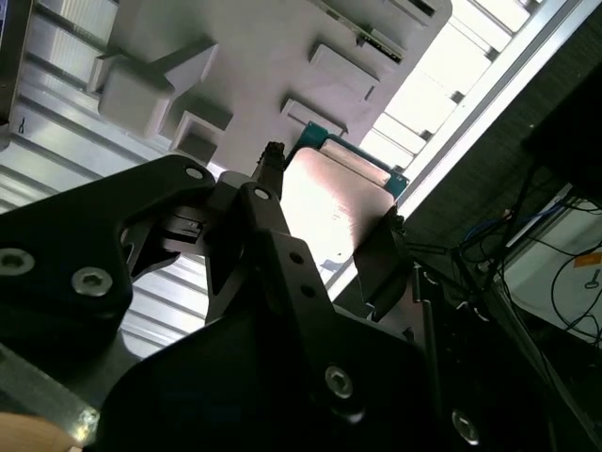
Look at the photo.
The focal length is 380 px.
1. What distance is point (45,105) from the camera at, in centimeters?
32.5
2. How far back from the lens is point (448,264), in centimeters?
142.7
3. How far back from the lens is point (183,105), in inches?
12.5
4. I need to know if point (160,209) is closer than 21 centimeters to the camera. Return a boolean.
True
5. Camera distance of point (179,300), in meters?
0.448
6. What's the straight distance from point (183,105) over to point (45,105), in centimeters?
12.6
